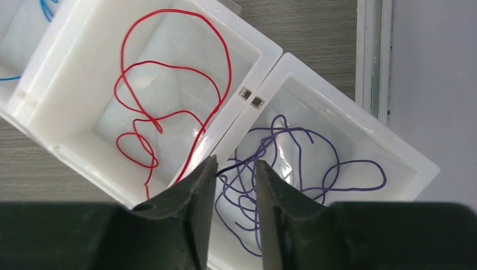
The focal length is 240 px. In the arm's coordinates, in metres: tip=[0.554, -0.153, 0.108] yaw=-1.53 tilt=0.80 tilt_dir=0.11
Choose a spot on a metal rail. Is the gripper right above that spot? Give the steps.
Metal rail: at (368, 56)
Where the gripper would land: (242, 146)
Gap right in the image ~ 0.130 m
Gap up in the image ~ 0.092 m
Image right, in the arm's axes = (cos(yaw), sin(yaw)) = (cos(-1.53), sin(-1.53)) = (0.041, -0.999)
Image up, in the arm's axes = (-sin(yaw), cos(yaw)) = (0.999, 0.041)
Move = gap right * image right + gap up * image up = 0.130 * (0.041, -0.999) + 0.092 * (0.999, 0.041) = (0.097, -0.126) m
New position = tip + move = (0.554, -0.153) + (0.097, -0.126) = (0.651, -0.279) m
Distance to move = sqrt(0.097**2 + (-0.126)**2) = 0.159 m
Lined up (within 0.02 m)? 0.159 >= 0.02, so no
